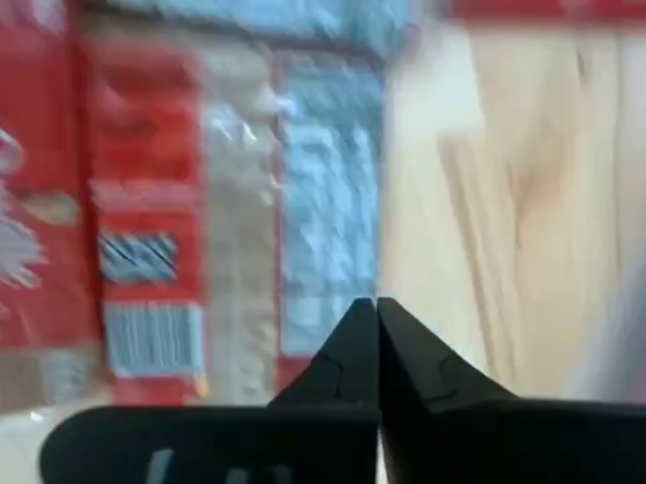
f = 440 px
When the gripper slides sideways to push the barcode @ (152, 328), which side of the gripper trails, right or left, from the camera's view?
right
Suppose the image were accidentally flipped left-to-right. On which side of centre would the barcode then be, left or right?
right
